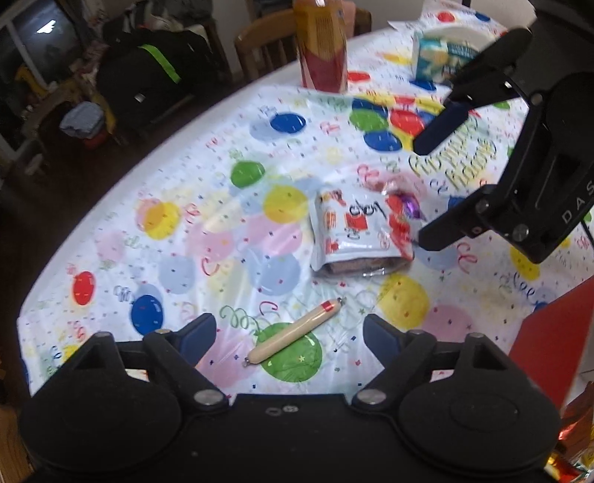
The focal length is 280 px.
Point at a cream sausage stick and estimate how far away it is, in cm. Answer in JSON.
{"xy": [322, 312], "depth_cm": 20.4}
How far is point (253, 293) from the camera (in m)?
0.227
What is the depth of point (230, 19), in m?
1.403
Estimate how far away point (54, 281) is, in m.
0.268
